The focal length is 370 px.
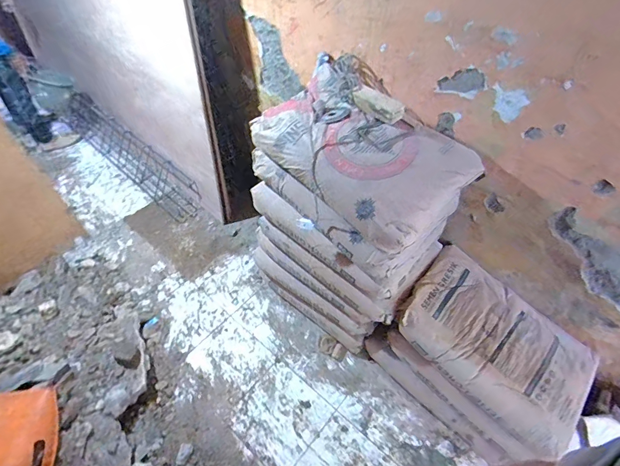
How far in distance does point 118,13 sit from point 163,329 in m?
1.438

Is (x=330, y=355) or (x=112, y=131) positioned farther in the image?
(x=112, y=131)

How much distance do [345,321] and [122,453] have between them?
2.896ft

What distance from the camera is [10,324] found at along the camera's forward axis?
154.2 cm

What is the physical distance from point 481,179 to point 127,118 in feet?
7.028

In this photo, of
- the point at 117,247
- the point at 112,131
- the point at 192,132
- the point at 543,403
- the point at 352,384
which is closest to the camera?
the point at 543,403

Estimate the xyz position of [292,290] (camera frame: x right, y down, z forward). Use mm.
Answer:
(-74, 241, 1546)

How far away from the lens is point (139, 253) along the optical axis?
1936mm

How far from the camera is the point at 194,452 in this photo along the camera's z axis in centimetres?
129.4

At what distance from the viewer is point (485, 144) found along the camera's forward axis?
1030 millimetres

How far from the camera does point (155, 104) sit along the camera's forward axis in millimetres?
1897

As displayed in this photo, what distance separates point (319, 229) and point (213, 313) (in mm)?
836

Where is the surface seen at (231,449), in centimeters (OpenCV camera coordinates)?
(-28.3, 77.4, 130.9)

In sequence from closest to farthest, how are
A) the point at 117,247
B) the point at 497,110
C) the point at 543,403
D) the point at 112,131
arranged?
the point at 497,110
the point at 543,403
the point at 117,247
the point at 112,131

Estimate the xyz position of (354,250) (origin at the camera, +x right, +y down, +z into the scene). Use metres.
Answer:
(0.127, 0.049, 1.051)

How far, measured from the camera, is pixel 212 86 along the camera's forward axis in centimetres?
173.2

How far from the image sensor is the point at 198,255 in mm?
1914

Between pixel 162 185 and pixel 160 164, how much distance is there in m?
0.147

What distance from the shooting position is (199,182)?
2015 mm

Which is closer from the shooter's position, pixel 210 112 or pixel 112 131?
pixel 210 112

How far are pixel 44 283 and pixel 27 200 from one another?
397 millimetres

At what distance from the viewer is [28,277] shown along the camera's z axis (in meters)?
1.807
